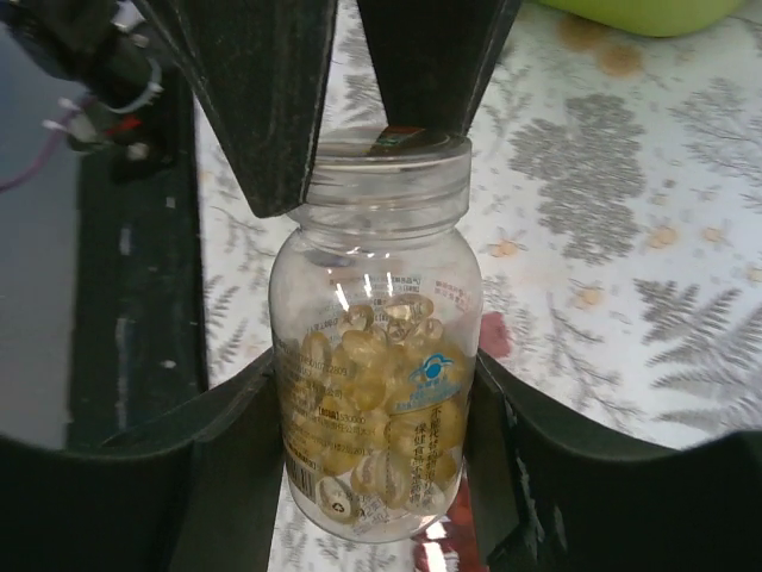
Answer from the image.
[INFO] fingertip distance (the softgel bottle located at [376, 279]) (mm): 60
